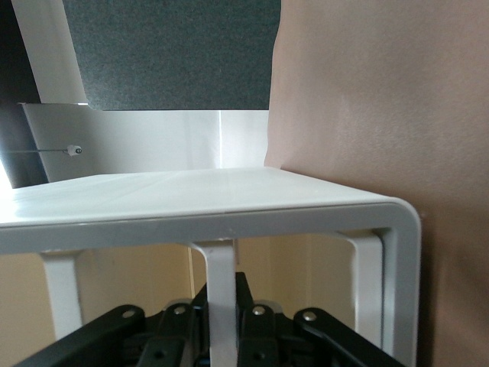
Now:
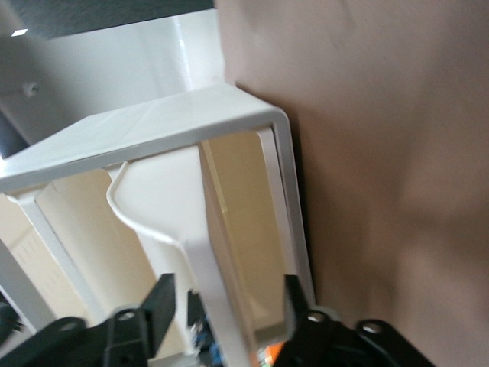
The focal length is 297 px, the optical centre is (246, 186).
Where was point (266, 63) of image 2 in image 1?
[353, 136]
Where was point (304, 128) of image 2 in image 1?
[460, 248]
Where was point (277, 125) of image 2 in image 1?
[398, 231]
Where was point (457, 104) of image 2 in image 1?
out of view
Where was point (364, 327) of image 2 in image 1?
on the gripper
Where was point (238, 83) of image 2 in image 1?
[285, 166]
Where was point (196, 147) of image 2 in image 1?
[232, 247]
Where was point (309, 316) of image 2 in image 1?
on the gripper
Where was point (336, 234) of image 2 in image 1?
out of view
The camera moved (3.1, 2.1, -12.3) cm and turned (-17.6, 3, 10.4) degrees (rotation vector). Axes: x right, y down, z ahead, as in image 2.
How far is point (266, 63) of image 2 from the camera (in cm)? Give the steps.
Same point in image 1: (353, 136)
Lens distortion: small
With the camera's turn undone = (353, 136) rotated by (17.6, -3, -10.4) degrees = (327, 16)
Parallax in x = 327 - 266 = 61 px
Pixels from centre = 327 - 246 = 81 px
Depth = (focal length * move right - pixels from centre * move ahead) / parallax = (297 * 3.1 - 81 * (-12.3)) / 61 = (920.7 - (-996.3)) / 61 = 1917 / 61 = 31.4 cm
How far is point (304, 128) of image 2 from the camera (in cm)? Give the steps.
Same point in image 1: (460, 248)
Lens distortion: small
With the camera's turn undone = (460, 248) rotated by (17.6, -3, -10.4) degrees = (437, 119)
Parallax in x = 437 - 304 = 133 px
Pixels from centre = 437 - 246 = 191 px
Depth = (focal length * move right - pixels from centre * move ahead) / parallax = (297 * 3.1 - 191 * (-12.3)) / 133 = (920.7 - (-2349.3)) / 133 = 3270 / 133 = 24.6 cm
